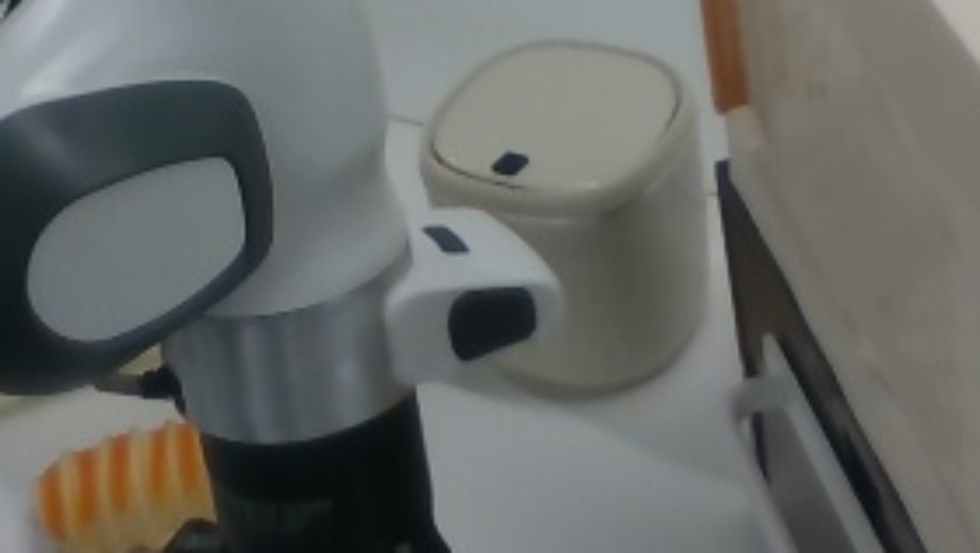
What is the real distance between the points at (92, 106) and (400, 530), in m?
0.20
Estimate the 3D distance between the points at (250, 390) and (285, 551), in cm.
6.7
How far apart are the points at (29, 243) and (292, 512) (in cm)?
16.7
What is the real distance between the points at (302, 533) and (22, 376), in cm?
14.0
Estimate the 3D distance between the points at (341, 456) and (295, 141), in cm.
11.5
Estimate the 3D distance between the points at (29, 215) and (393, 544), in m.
0.20
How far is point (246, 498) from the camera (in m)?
0.69
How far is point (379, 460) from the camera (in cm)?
68.9
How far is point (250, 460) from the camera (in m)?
0.69
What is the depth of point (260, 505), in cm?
69.1
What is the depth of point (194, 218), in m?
0.60
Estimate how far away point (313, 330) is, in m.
0.66
